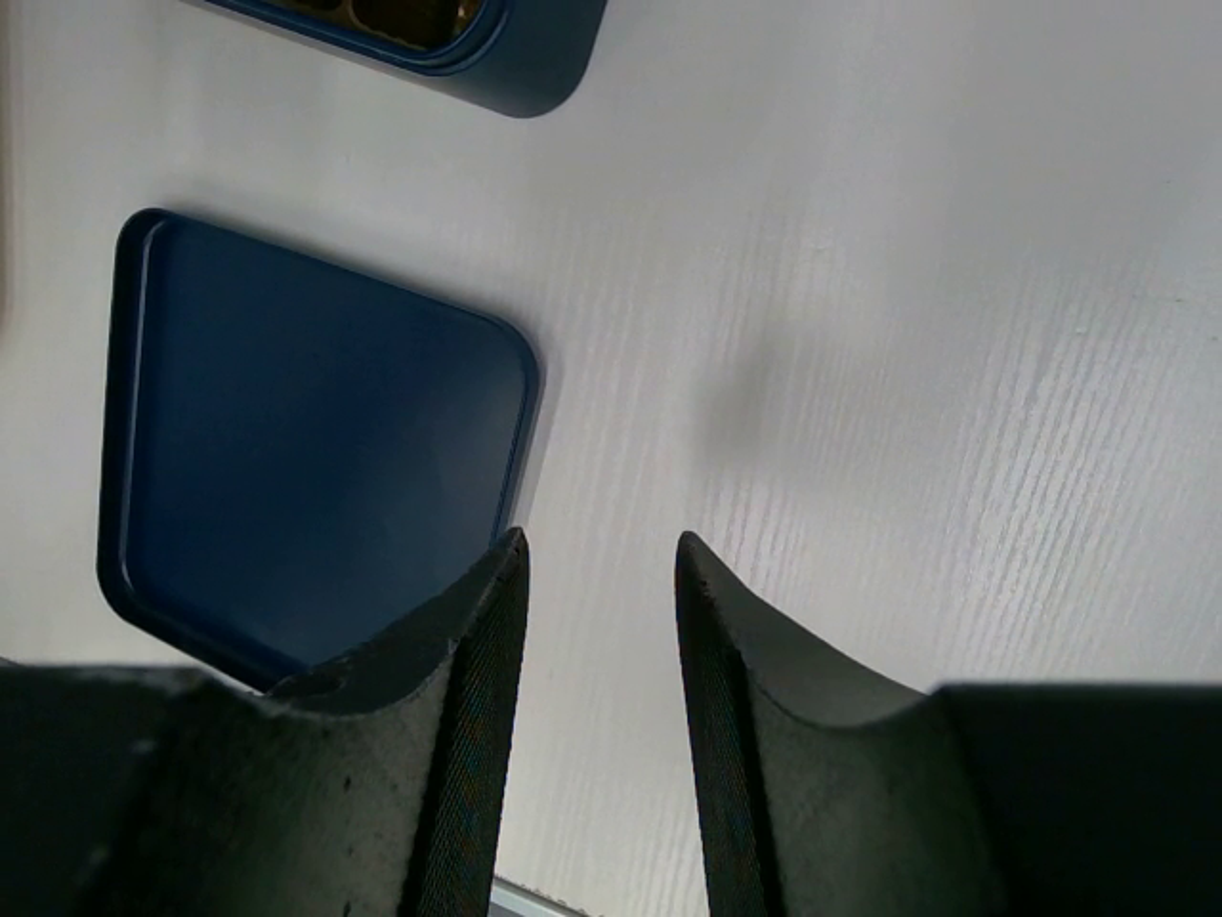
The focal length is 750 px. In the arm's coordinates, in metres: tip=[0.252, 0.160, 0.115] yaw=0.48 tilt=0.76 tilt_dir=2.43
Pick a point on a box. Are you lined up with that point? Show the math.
Box: at (520, 71)
Going straight down, the gripper lands at: (709, 462)
Offset right in the image ≈ -0.046 m
Offset up in the image ≈ 0.112 m
Image right, in the arm's axes = (cos(yaw), sin(yaw)) = (cos(0.48), sin(0.48)) = (0.887, 0.462)
Image up, in the arm's axes = (-sin(yaw), cos(yaw)) = (-0.462, 0.887)
Move = offset right × image right + offset up × image up = -0.046 × (0.887, 0.462) + 0.112 × (-0.462, 0.887) = (-0.093, 0.078) m
New position = tip + move = (0.252, 0.160) + (-0.093, 0.078) = (0.159, 0.238) m
Length of the move = √((-0.093)² + 0.078²) = 0.121 m
Lined up (within 0.02 m)? 0.121 ≥ 0.02, so no
